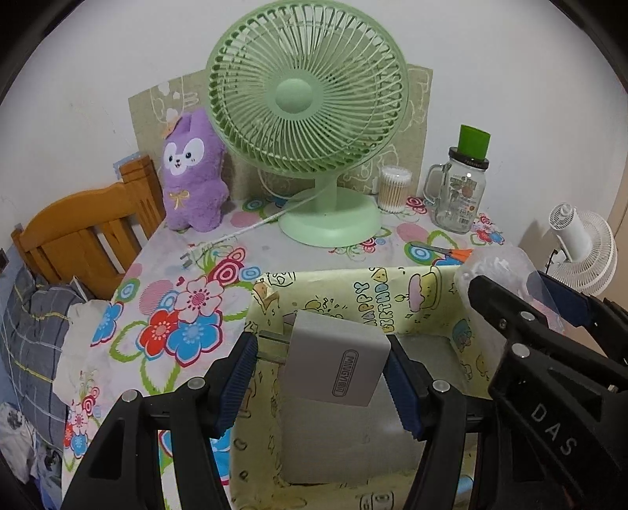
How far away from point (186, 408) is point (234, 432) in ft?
0.163

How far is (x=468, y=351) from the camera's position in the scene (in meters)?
0.184

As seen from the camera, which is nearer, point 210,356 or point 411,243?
point 210,356

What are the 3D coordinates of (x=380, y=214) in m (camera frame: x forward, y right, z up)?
(0.396, 0.109, 0.103)

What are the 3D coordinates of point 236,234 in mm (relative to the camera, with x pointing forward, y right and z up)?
(377, -130, 65)

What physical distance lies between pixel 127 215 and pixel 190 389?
60.8cm

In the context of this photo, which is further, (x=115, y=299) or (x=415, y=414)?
(x=115, y=299)

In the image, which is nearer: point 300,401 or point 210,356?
point 300,401

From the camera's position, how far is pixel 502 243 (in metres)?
0.356

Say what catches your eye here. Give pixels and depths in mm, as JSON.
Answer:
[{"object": "yellow cartoon box", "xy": [353, 290], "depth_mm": 176}, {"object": "white charger", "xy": [334, 363], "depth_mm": 101}]

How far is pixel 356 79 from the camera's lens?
16.1cm

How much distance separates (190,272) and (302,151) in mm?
228

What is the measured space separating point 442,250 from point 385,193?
0.142 meters

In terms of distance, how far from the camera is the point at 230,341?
0.239 meters

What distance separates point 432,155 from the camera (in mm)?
413

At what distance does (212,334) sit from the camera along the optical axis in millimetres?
245

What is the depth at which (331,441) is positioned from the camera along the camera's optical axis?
16.0 centimetres

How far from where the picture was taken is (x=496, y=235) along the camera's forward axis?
0.375 metres
